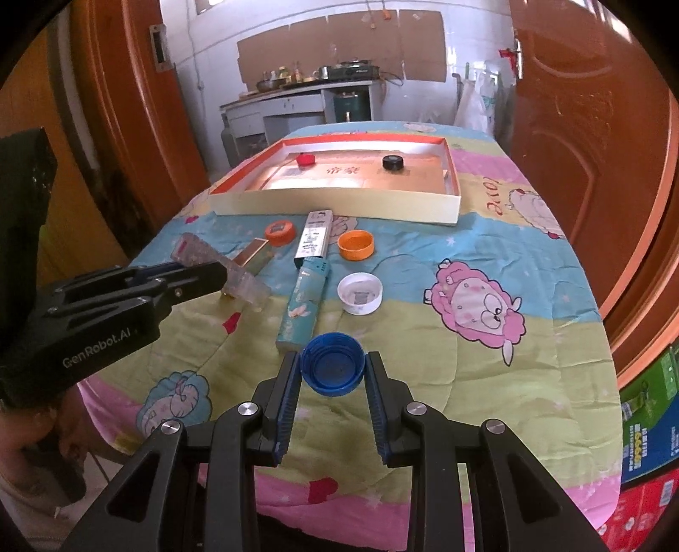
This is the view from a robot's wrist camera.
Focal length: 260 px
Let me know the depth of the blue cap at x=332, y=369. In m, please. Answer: The camera is 0.119 metres from the blue cap at x=332, y=369.
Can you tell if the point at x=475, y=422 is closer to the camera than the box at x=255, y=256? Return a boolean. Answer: True
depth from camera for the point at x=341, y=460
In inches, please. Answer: Approximately 4.5 inches.
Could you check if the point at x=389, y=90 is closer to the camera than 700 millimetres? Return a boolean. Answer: False
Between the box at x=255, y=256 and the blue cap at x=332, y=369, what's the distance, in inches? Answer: About 5.5 inches, straight-line.
